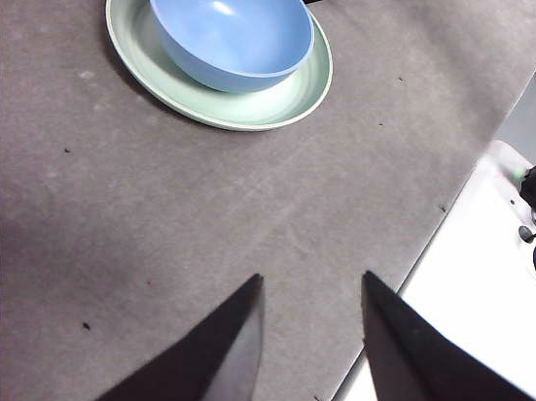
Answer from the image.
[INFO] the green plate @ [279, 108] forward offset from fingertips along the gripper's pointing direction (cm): 29.6
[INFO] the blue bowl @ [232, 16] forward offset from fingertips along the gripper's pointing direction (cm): 34.4
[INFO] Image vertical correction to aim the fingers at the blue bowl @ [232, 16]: up
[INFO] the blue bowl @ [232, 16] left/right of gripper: left
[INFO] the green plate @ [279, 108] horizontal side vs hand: left
